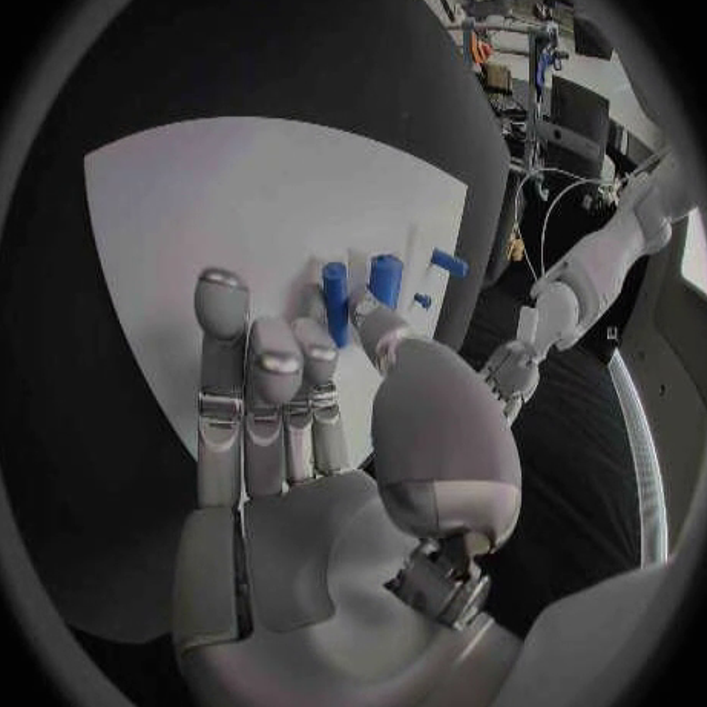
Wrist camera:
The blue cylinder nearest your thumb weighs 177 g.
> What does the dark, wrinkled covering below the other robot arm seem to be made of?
Black fabric
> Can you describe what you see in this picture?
My grey robotic hand is reaching over a white board with several blue pieces on it, while another robot arm and some equipment are visible to the right.
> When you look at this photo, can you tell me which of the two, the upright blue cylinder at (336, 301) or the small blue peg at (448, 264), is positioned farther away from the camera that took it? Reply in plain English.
It's the small blue peg.
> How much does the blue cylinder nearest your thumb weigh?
It weighs 177 g.
